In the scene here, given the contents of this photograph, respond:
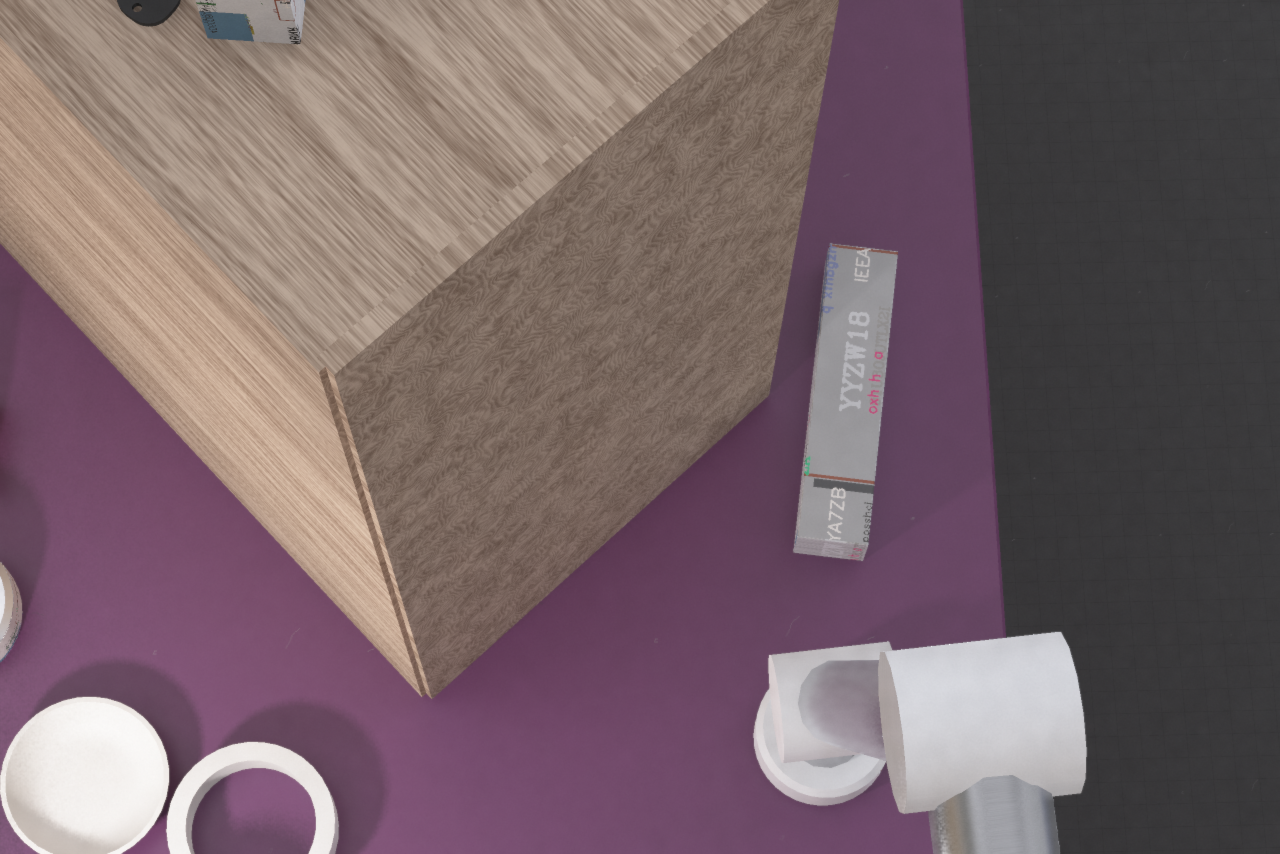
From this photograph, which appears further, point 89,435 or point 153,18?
point 89,435

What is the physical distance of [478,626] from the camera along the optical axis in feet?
5.234

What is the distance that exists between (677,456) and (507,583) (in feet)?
0.478

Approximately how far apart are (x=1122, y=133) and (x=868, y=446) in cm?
109.8

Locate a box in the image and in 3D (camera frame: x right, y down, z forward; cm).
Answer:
(846, 403), at (12.5, -1.4, 167.1)

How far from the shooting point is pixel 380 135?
1.097 metres

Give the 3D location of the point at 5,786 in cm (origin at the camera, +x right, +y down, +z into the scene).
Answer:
(-37.1, 21.0, 161.3)

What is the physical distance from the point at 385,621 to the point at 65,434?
0.301m

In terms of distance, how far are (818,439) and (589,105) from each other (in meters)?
0.593

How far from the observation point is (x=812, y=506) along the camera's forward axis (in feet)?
5.417

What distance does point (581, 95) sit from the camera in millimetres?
1103

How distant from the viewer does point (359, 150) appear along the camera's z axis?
1.094 meters

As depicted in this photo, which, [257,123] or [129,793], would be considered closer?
[257,123]

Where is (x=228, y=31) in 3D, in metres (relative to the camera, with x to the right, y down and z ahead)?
(-0.164, -0.158, 1.100)

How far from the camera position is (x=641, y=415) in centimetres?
149.8

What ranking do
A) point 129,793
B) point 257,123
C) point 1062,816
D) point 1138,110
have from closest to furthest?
point 257,123
point 129,793
point 1062,816
point 1138,110

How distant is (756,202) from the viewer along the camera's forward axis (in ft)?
4.394

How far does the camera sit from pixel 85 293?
5.063ft
